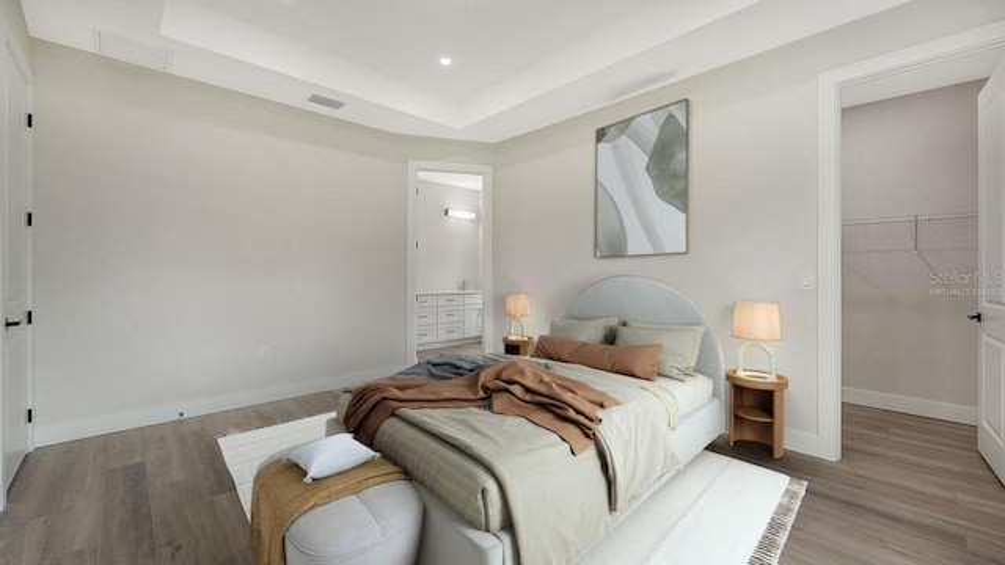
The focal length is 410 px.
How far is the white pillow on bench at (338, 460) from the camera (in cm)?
156.7
